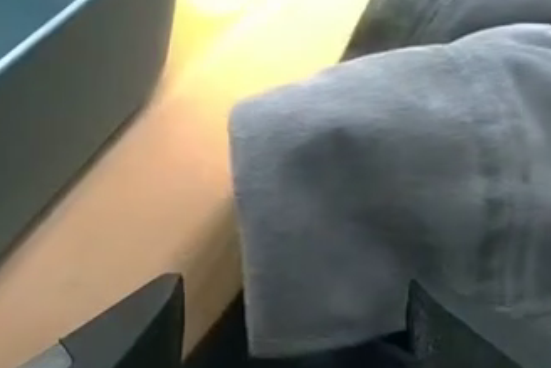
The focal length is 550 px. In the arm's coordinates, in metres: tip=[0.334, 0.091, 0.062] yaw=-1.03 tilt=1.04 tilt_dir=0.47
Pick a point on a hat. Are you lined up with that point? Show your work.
Hat: at (509, 162)
Where the gripper would land if lowered straight down: (307, 305)
Error right in the image ≈ 0.042 m
Error up in the image ≈ 0.026 m
Image right, in the arm's axes = (cos(yaw), sin(yaw)) = (cos(-1.03), sin(-1.03)) = (0.515, -0.857)
Image up, in the arm's axes = (-sin(yaw), cos(yaw)) = (0.857, 0.515)
Move = error right × image right + error up × image up = 0.042 × (0.515, -0.857) + 0.026 × (0.857, 0.515) = (0.044, -0.023) m
New position = tip + move = (0.334, 0.091) + (0.044, -0.023) = (0.378, 0.068) m
Distance to move = √(0.044² + (-0.023)²) = 0.050 m
Lined up (within 0.02 m)? 0.050 ≥ 0.02, so no
